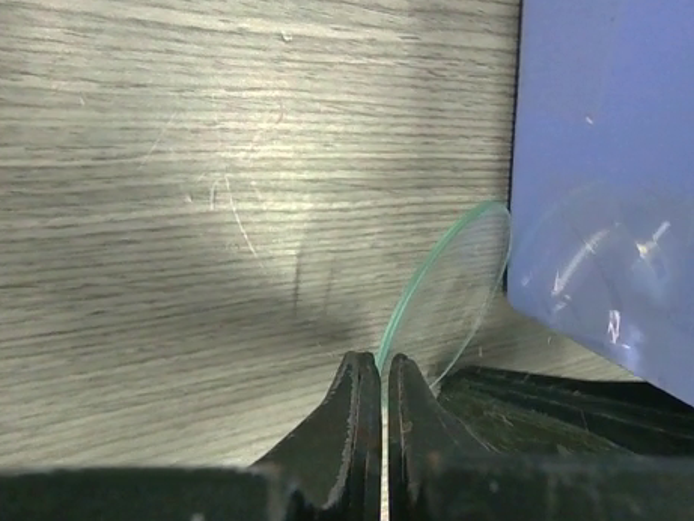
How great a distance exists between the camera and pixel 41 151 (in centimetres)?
10.7

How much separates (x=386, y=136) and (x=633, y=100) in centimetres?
5.6

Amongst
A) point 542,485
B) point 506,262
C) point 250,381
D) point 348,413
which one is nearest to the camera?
point 542,485

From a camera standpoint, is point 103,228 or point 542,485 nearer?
point 542,485

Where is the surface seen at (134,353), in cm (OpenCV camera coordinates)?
(-4.4, 2.0, 12.7)

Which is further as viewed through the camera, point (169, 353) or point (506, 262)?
point (506, 262)

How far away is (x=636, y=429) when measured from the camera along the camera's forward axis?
0.143 meters

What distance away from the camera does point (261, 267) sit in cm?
13.6

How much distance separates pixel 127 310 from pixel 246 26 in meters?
0.061

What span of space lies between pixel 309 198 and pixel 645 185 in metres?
0.074

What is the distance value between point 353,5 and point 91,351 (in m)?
0.090

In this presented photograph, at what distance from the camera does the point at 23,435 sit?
0.119 metres

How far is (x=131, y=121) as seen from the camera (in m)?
0.113

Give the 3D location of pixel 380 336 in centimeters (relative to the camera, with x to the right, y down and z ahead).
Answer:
(0.9, 2.1, 16.1)

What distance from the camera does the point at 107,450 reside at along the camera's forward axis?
0.426ft

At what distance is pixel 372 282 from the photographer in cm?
15.4

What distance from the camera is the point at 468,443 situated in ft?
0.284

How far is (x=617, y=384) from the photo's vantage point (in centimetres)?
15.7

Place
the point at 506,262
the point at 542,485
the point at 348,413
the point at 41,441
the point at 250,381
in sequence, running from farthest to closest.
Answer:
1. the point at 506,262
2. the point at 250,381
3. the point at 41,441
4. the point at 348,413
5. the point at 542,485

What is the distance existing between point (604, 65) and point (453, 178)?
0.046 m

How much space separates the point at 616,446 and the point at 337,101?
0.108m

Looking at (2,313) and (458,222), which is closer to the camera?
(2,313)

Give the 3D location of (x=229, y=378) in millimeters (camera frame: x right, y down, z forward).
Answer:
(-27, 28, 140)
